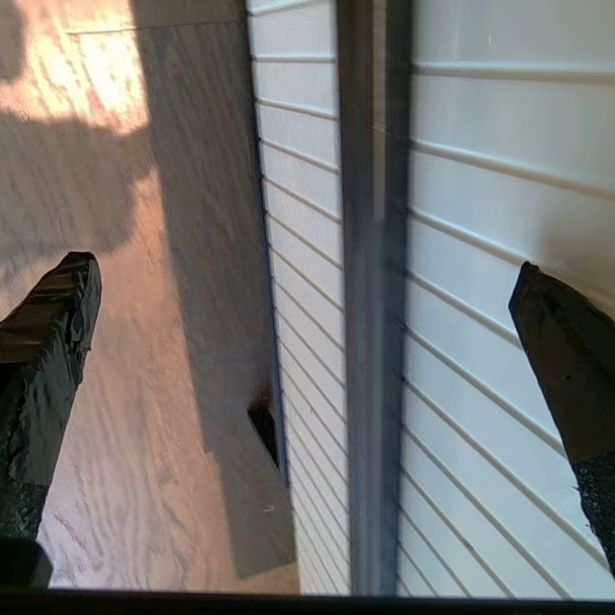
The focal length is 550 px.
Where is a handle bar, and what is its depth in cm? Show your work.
Pixel: (371, 300)
Edges: (344, 297), (406, 297)
Size in pixels = 406 - 344 = 62 px
True size ≈ 2.2 cm
Depth = focal length * true size / size in pixels = 550 * 2.2 / 62 = 19.5 cm
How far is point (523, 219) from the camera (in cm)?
13.4
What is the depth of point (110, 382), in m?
0.469
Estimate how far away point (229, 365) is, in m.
0.501
